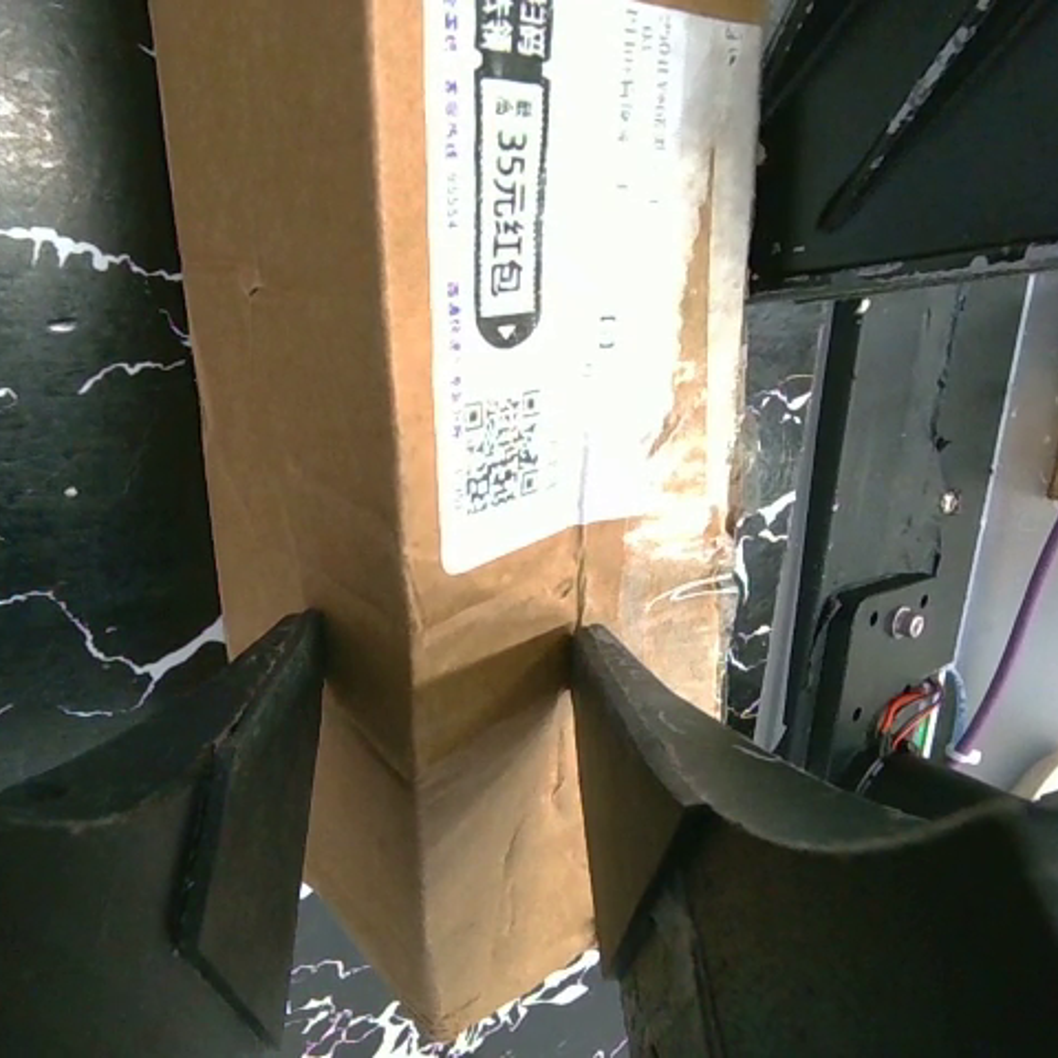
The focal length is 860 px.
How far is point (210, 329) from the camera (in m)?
0.144
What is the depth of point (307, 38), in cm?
10.2
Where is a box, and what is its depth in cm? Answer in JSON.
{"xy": [463, 214], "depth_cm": 10.6}
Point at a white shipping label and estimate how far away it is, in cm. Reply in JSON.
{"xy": [571, 131], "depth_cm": 11.3}
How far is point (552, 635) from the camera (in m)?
0.137
